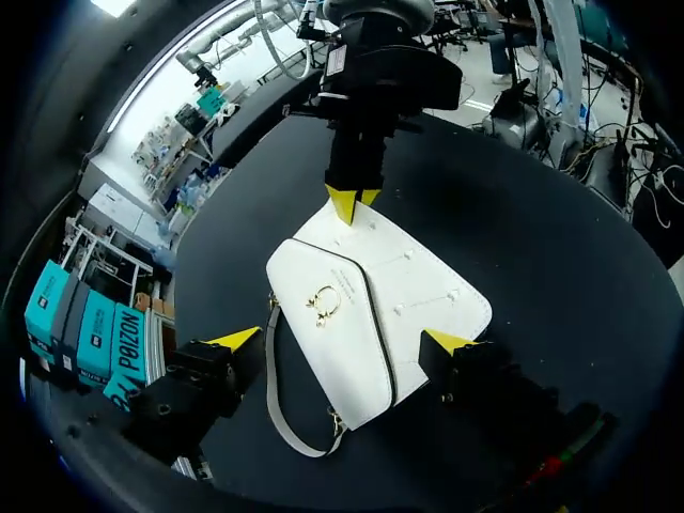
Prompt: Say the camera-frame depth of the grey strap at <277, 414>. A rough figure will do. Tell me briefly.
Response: 0.21 m or so.

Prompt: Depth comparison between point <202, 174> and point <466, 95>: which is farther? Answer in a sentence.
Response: The farther one is point <202, 174>.

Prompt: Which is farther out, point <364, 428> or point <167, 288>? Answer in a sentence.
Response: Point <167, 288> sits farther back.

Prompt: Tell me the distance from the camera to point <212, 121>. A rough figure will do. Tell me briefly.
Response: Estimated at 3.30 m.

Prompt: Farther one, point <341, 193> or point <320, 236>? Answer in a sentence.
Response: Point <320, 236> lies farther out.

